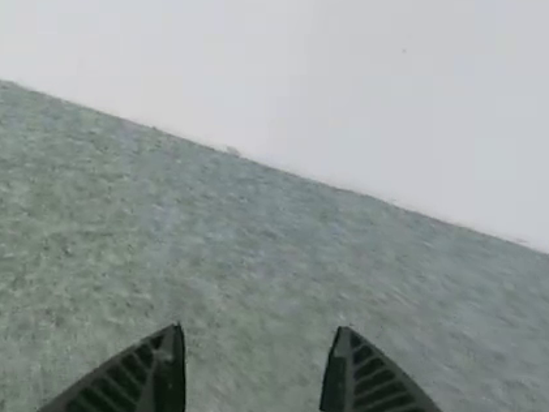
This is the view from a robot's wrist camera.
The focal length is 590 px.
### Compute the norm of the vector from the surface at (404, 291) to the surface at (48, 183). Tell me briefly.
Close to 25.1 centimetres.

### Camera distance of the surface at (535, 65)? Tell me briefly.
Approximately 41.0 centimetres.

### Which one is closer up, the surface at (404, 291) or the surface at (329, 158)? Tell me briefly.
The surface at (404, 291) sits closer.

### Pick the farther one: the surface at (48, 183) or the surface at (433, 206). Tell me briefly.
The surface at (433, 206), it's more distant.

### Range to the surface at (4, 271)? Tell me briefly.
Approximately 30.4 centimetres.

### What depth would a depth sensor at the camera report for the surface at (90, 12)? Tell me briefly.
44.7 centimetres.

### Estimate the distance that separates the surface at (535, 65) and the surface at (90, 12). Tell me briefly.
Close to 32.2 centimetres.

